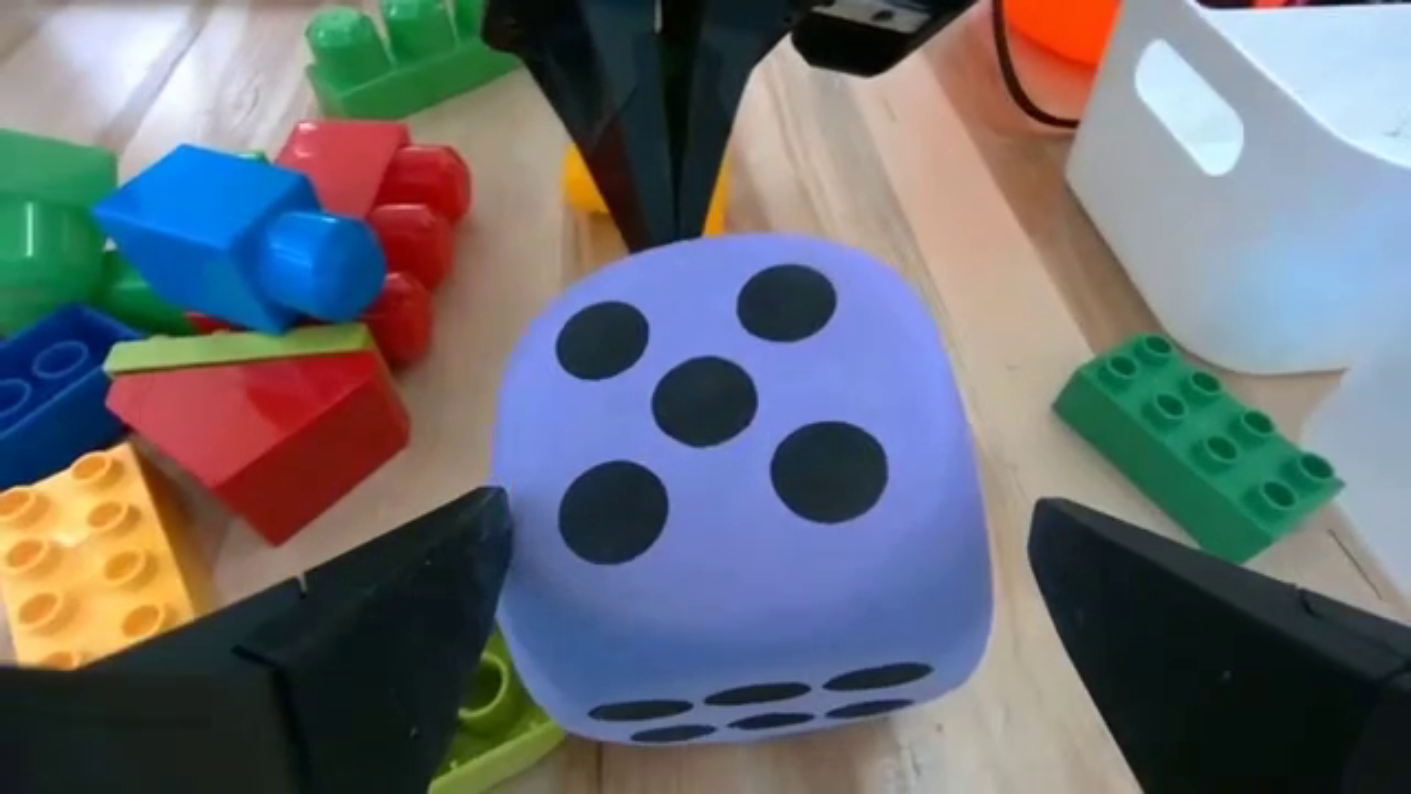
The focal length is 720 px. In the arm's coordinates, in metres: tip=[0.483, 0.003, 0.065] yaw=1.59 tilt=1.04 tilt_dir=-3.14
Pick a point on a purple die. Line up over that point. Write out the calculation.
Purple die: pixel (728, 477)
Where the gripper would land: (776, 521)
Error right in the picture ≈ -0.008 m
Error up in the picture ≈ 0.003 m
Picture right, in the arm's axes = (cos(yaw), sin(yaw)) = (cos(1.59), sin(1.59)) = (-0.019, 1.000)
Picture up, in the arm's axes = (-sin(yaw), cos(yaw)) = (-1.000, -0.019)
Move = error right × picture right + error up × picture up = -0.008 × (-0.019, 1.000) + 0.003 × (-1.000, -0.019) = (-0.003, -0.008) m
Goal = tip + move = (0.483, 0.003) + (-0.003, -0.008) = (0.480, -0.005) m
Distance to move = √((-0.003)² + (-0.008)²) = 0.009 m
Lined up to begin with (within 0.02 m)? 0.009 < 0.02, so yes
